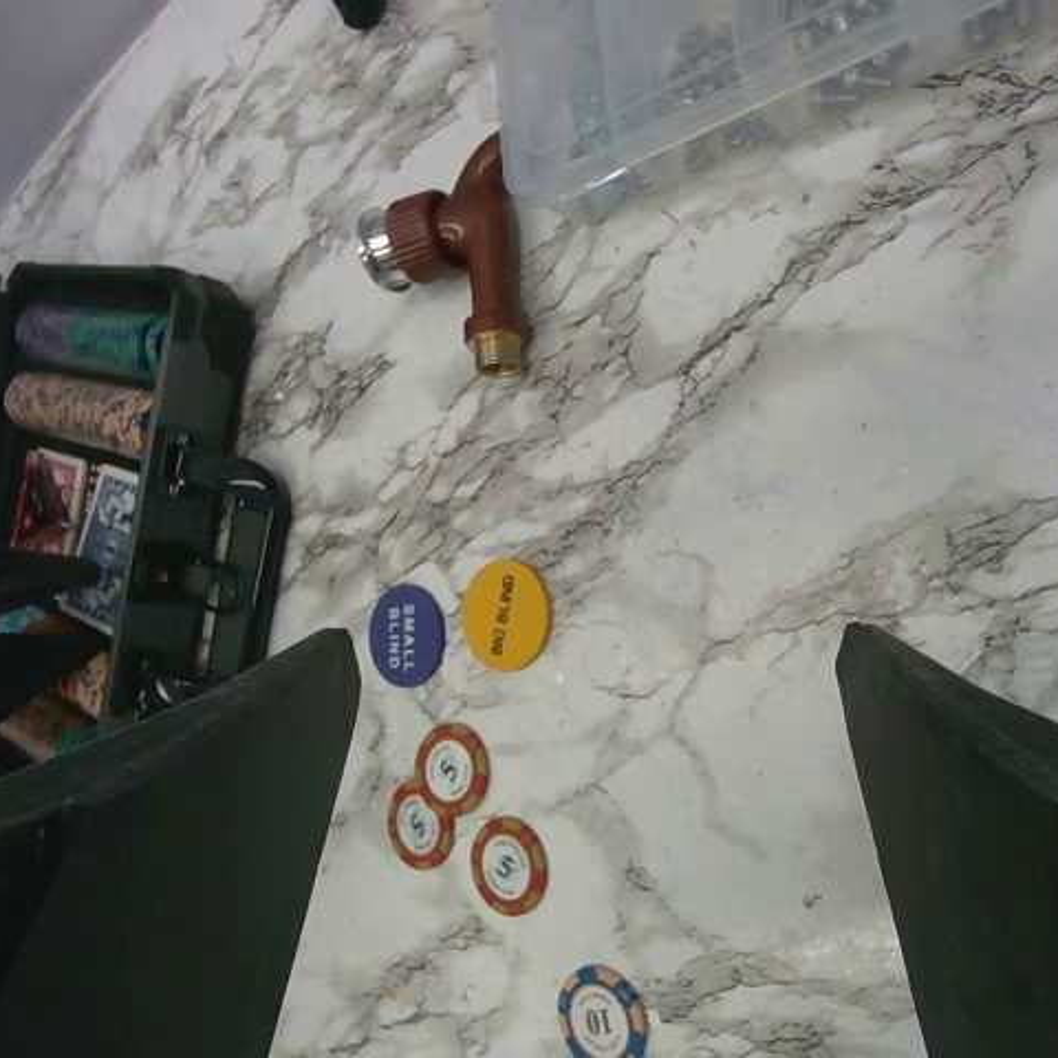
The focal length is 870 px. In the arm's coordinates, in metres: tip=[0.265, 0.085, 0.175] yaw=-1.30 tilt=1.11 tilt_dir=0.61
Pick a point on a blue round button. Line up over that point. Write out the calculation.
Blue round button: at (408, 618)
Where the gripper would land: (891, 645)
Gap right in the picture ≈ -0.221 m
Gap up in the picture ≈ 0.015 m
Picture right, in the arm's axes = (cos(yaw), sin(yaw)) = (cos(-1.30), sin(-1.30)) = (0.267, -0.964)
Picture up, in the arm's axes = (-sin(yaw), cos(yaw)) = (0.964, 0.267)
Move = gap right × picture right + gap up × picture up = -0.221 × (0.267, -0.964) + 0.015 × (0.964, 0.267) = (-0.045, 0.217) m
New position = tip + move = (0.265, 0.085) + (-0.045, 0.217) = (0.220, 0.302) m
Length of the move = √((-0.045)² + 0.217²) = 0.222 m
Lined up already (within 0.02 m)? 0.222 ≥ 0.02, so no
